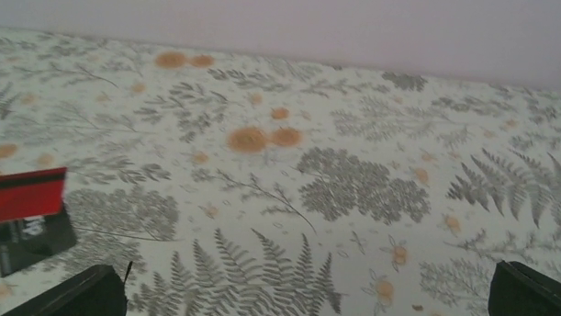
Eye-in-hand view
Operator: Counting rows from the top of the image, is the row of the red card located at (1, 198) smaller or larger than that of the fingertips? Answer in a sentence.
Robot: The row number is smaller for the red card located at (1, 198).
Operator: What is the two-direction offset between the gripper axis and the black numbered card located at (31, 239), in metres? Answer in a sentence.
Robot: The sideways and vertical offset from the gripper's axis to the black numbered card located at (31, 239) is 0.222 metres to the left and 0.128 metres down.
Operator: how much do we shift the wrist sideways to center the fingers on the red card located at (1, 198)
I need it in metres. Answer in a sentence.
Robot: The off-center distance of the red card located at (1, 198) from the gripper centerline is 0.267 metres to the left.
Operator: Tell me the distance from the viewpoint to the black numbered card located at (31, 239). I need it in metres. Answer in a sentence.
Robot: The camera is separated from the black numbered card located at (31, 239) by 0.311 metres.
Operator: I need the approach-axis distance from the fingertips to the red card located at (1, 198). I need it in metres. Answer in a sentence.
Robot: In the pointing direction, the distance still to close between the jaws and the red card located at (1, 198) is 0.206 metres.
